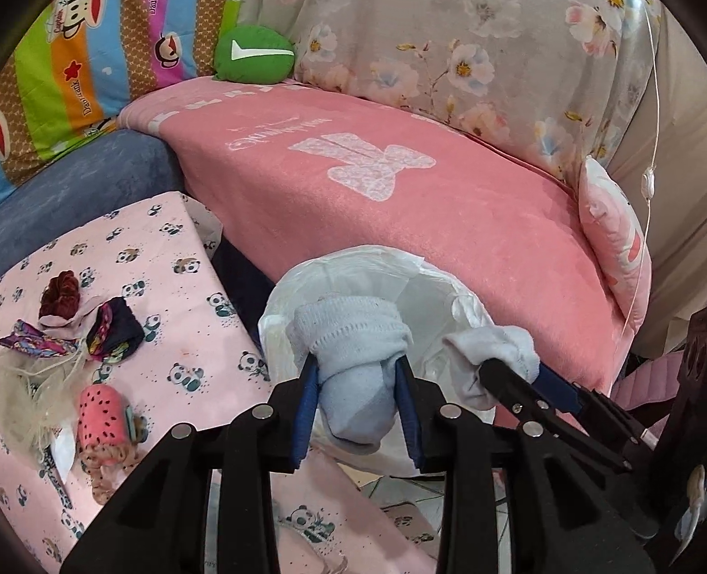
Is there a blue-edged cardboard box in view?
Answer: Nope.
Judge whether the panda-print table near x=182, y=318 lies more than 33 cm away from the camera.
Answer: Nope.
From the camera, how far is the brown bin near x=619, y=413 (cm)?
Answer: I can't tell, because I don't see any brown bin.
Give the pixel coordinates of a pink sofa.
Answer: x=444, y=209
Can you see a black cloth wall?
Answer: Nope.
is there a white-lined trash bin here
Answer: Yep.
